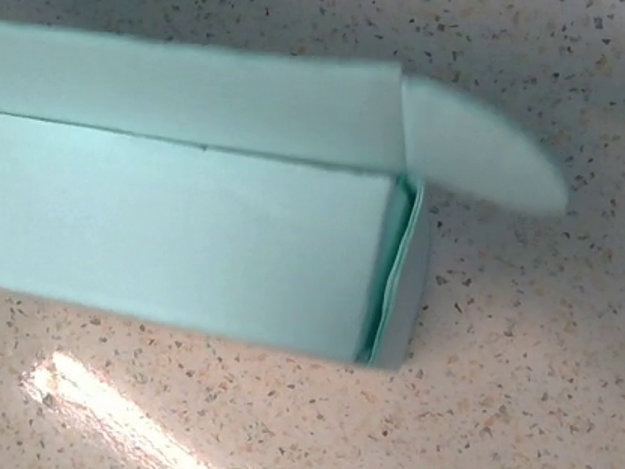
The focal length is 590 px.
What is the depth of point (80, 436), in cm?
23.7
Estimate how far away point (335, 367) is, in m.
0.226
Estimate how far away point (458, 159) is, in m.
0.117
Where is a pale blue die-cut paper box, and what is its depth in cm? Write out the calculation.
Position in the image: (217, 190)
Edges: (198, 327), (228, 50)
Size in pixels = sqrt((228 - 198)**2 + (327 - 50)**2) = 279 px
True size ~ 5.6 cm
Distance = focal length * true size / size in pixels = 590 * 5.6 / 279 = 11.8 cm
